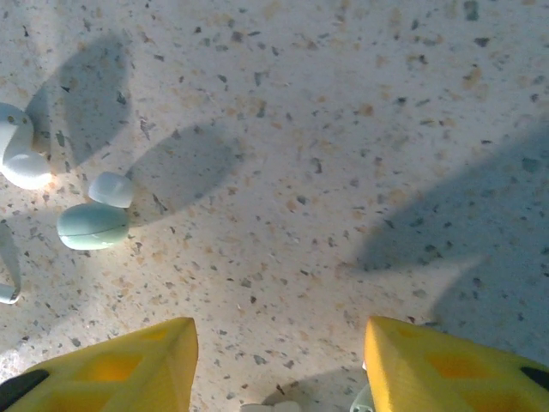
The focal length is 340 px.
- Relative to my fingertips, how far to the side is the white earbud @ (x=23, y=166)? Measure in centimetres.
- 8.0 centimetres left
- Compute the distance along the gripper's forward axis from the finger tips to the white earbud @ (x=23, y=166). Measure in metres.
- 0.030 metres
